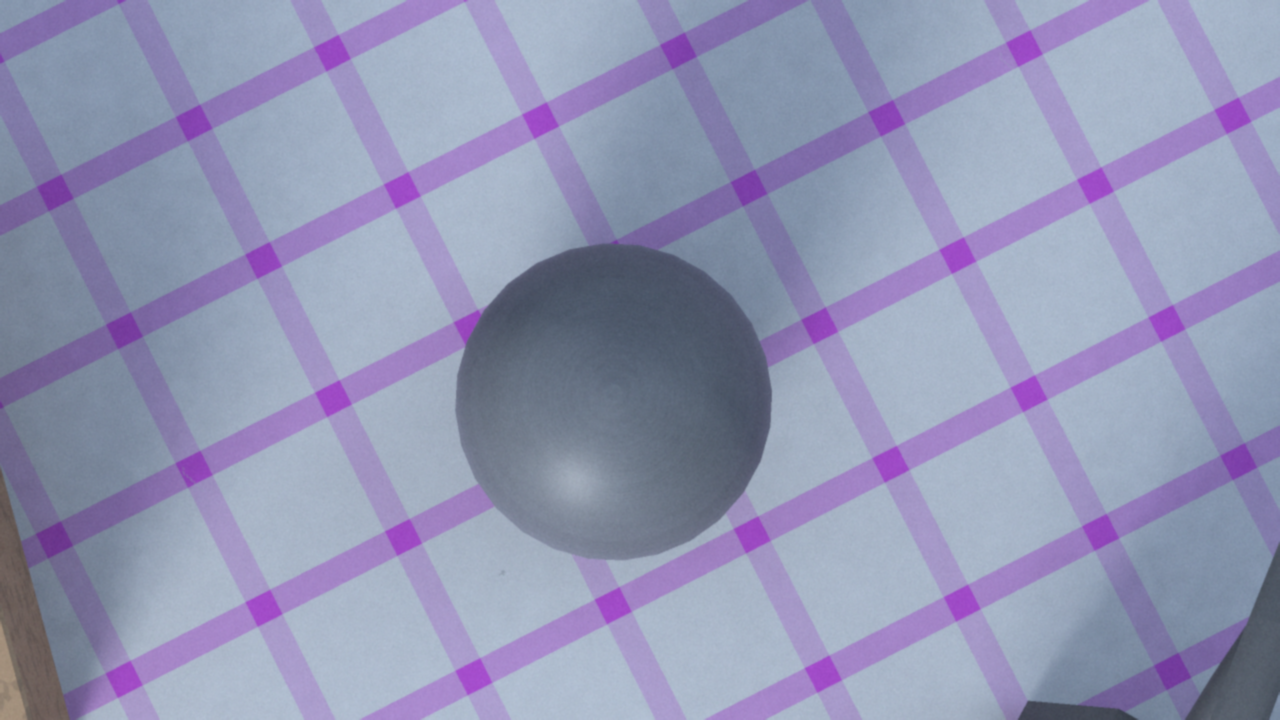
| the ball at pixel 613,401 depth value | 74.6 cm |
| Euclidean pixel 638,243–pixel 630,333 | 5.9 cm |
| viewer distance to pixel 510,378 | 75.3 cm |
